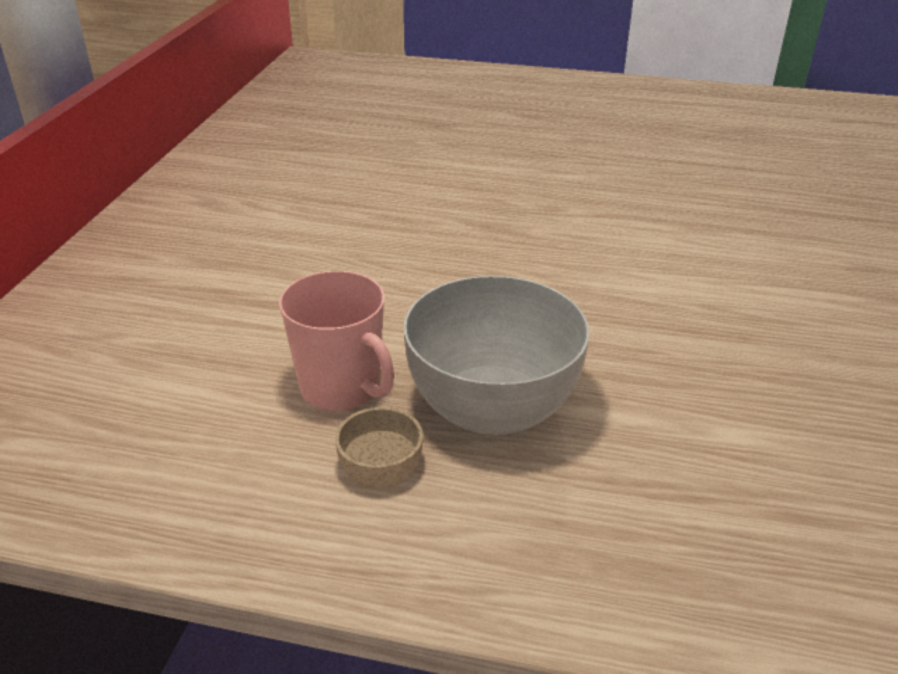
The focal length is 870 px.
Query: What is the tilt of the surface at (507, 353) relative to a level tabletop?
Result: 50°
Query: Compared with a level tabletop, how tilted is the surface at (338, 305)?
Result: 85°
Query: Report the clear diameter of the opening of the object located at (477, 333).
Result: 5.8 inches
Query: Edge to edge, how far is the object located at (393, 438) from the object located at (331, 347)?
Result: 0.5 inches
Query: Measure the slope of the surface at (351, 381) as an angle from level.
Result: 85°
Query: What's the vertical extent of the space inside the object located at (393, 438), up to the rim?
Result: 0.8 inches
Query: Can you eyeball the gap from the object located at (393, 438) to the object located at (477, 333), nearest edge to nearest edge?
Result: 0.7 inches
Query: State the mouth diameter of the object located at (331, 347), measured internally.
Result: 3.3 inches
